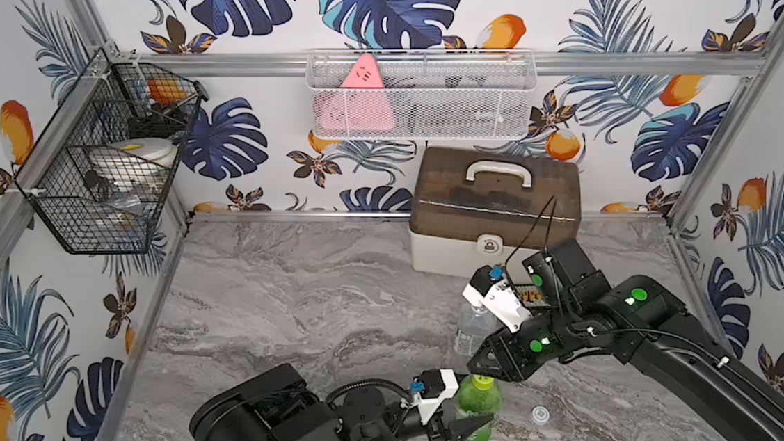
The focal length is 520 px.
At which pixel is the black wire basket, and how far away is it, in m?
(99, 177), 0.841 m
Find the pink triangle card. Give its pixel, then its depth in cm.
(360, 104), 91.4 cm
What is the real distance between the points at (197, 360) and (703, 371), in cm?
85.6
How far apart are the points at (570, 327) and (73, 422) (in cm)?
82.8
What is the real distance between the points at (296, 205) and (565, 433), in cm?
79.4
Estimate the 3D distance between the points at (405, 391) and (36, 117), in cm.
67.6
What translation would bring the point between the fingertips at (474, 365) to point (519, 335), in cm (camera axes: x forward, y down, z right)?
-8.6, -5.3, 4.5
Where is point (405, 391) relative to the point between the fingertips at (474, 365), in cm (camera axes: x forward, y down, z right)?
-4.5, 2.6, -9.8
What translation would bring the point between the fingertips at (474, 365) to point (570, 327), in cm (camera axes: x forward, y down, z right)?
-17.9, -7.2, 7.8
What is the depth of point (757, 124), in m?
1.007
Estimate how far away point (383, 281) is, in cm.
112.3
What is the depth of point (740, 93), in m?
0.997
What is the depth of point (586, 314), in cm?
54.5
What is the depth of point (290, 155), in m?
1.150
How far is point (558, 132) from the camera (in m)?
1.098
